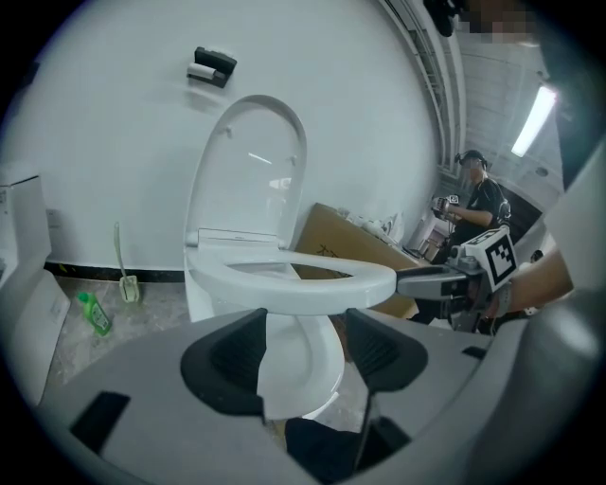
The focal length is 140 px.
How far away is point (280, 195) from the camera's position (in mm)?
549

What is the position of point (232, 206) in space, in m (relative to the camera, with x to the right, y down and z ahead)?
(-0.248, -0.118, 0.447)

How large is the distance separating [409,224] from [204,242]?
3.493m

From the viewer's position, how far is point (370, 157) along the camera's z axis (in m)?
1.033

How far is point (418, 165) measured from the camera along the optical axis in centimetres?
161.2

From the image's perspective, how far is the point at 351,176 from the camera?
1035 mm

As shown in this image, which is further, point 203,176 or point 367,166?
point 367,166

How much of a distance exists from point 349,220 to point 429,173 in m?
2.723

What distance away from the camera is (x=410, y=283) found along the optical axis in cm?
15.9

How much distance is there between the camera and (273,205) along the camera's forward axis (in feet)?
1.779

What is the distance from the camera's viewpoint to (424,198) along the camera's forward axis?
2562 mm

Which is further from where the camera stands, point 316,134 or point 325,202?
point 325,202

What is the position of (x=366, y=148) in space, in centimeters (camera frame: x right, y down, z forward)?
(47.8, -73.4, 95.3)

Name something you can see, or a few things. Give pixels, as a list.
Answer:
- ring [294, 276]

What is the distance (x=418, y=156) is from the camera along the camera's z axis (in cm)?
149.4

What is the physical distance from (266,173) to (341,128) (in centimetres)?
66.1

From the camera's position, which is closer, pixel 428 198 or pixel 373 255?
pixel 373 255

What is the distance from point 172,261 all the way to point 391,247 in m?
1.109
